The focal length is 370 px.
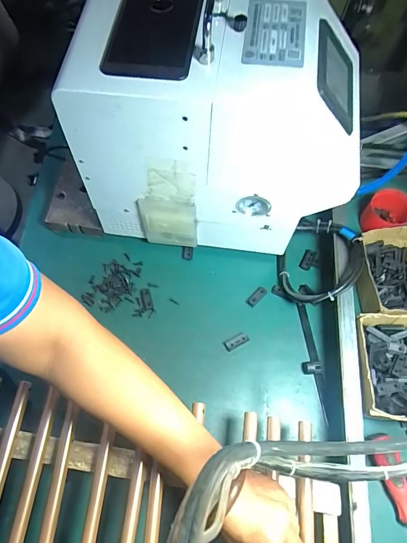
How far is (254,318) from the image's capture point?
22.85 inches

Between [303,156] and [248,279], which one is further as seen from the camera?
[248,279]

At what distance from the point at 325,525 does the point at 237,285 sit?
34.3cm

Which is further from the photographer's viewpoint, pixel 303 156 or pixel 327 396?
pixel 327 396

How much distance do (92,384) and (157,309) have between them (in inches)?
10.48

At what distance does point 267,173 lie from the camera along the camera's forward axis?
48.3 centimetres

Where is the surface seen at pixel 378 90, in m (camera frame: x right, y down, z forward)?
(0.444, -0.459, 1.038)

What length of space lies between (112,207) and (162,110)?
0.199 m

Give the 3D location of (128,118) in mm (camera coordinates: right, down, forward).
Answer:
(-81, -162, 402)

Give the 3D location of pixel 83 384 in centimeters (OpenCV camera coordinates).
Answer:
(-11.1, 10.5, 32.3)

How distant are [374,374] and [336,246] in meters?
0.198

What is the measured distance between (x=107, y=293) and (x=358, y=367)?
0.393 metres

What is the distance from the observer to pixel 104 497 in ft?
1.355

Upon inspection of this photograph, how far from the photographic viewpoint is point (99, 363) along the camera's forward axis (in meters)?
0.326

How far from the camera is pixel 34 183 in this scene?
177.6cm

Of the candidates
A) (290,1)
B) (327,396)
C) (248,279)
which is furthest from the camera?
(248,279)

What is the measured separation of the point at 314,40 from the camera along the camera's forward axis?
45.2cm

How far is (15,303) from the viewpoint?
0.260 meters

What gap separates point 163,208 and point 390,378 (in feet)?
1.281

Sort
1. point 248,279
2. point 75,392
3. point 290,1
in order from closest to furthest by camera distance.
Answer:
point 75,392 → point 290,1 → point 248,279

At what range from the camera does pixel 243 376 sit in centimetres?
53.7

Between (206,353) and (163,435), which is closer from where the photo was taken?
(163,435)

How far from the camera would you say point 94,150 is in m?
0.451
